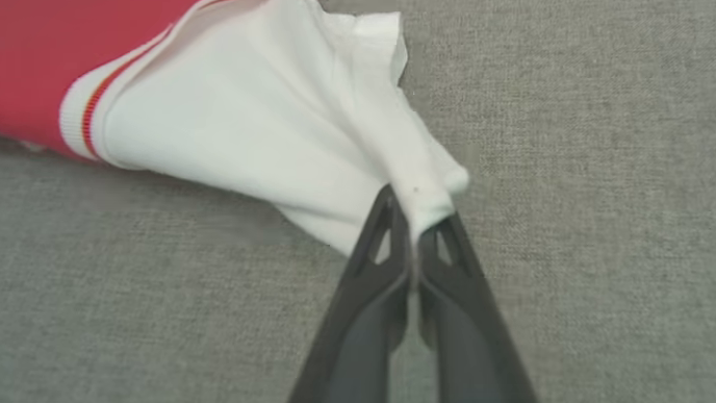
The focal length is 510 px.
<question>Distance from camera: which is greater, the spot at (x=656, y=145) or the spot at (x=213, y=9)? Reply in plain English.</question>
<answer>Between the spot at (x=656, y=145) and the spot at (x=213, y=9), the one lying at greater depth is the spot at (x=213, y=9).</answer>
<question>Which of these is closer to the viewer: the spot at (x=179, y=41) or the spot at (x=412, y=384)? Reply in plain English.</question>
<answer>Between the spot at (x=179, y=41) and the spot at (x=412, y=384), the one closer to the camera is the spot at (x=412, y=384).</answer>
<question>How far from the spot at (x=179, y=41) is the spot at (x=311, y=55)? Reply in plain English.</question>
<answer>The actual distance between the spot at (x=311, y=55) and the spot at (x=179, y=41) is close to 5.5 centimeters.</answer>
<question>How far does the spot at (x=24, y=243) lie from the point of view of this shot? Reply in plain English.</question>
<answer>The z-distance from the camera to the spot at (x=24, y=243) is 18.8 centimeters.</answer>
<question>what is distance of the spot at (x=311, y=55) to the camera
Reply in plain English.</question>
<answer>The z-distance from the camera to the spot at (x=311, y=55) is 14.0 centimeters.</answer>
